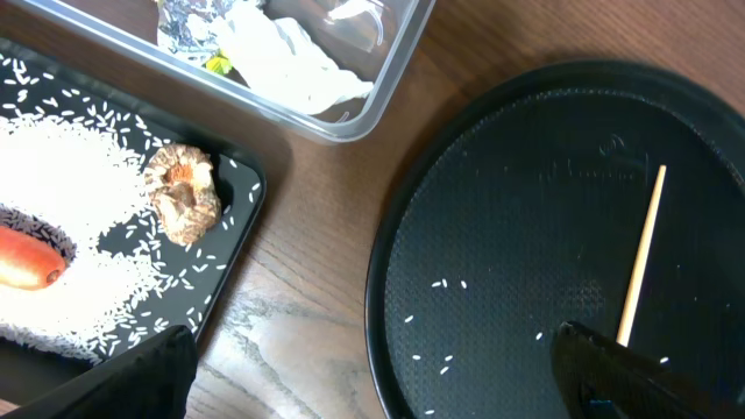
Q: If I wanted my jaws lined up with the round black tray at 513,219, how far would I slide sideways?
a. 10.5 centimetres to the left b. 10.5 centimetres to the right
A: b.
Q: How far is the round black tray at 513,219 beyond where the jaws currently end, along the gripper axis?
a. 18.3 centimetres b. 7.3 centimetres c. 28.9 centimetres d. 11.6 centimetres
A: a.
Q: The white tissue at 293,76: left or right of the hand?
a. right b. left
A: b.
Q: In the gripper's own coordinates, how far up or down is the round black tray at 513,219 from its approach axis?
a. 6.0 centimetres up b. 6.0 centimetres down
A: b.
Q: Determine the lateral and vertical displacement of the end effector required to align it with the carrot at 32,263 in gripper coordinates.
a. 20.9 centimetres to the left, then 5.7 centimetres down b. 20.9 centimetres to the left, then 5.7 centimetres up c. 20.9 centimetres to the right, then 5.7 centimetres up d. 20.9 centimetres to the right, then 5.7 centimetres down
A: a.
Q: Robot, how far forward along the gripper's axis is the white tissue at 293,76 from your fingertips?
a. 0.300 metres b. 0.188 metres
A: b.
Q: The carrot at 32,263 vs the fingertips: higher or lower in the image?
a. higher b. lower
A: a.
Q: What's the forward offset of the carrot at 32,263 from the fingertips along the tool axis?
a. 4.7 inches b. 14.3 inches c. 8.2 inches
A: a.
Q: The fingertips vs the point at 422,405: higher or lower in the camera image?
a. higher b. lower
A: a.
